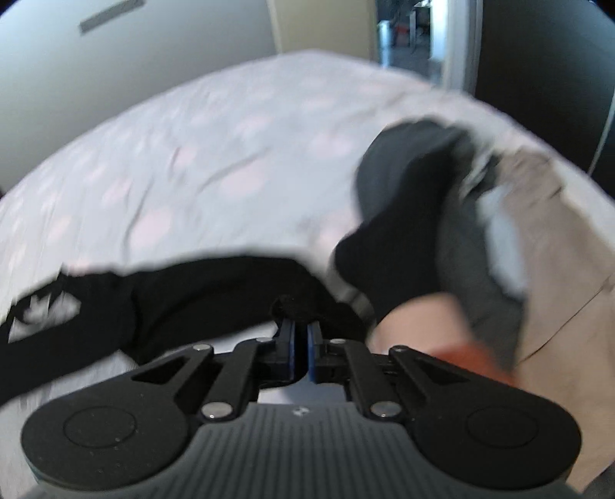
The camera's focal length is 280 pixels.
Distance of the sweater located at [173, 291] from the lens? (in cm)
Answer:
~29.1 centimetres
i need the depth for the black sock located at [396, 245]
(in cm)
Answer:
~26.8 centimetres
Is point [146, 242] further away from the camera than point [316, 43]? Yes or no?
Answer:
no
